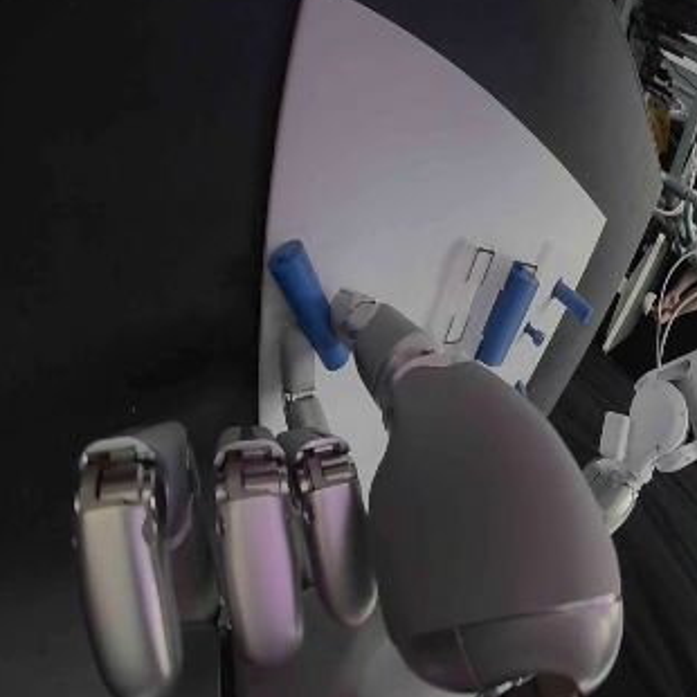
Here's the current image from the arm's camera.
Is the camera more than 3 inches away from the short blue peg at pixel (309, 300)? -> Yes.
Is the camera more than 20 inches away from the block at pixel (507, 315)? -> No.
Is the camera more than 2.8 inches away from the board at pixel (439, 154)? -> Yes.
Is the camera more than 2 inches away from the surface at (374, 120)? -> Yes.
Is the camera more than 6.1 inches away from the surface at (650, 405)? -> Yes.
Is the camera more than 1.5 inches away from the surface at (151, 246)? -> Yes.
